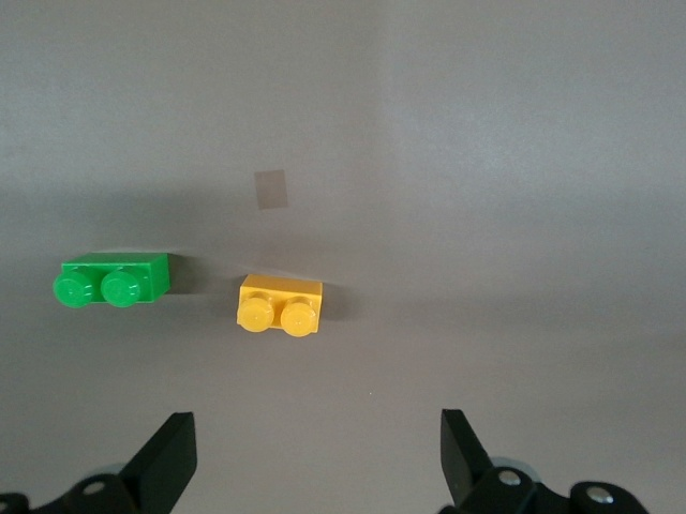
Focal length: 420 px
Query: Suppose a hand passes sideways just in front of the lens, blocking the green brick @ 115,278 later than the yellow block @ 272,302. From which side, left or right, did it enter?
Result: right
Query: If this photo were printed on clear film and viewed from the front, would the yellow block @ 272,302 be on the left or right of the green brick @ 115,278?
Result: right
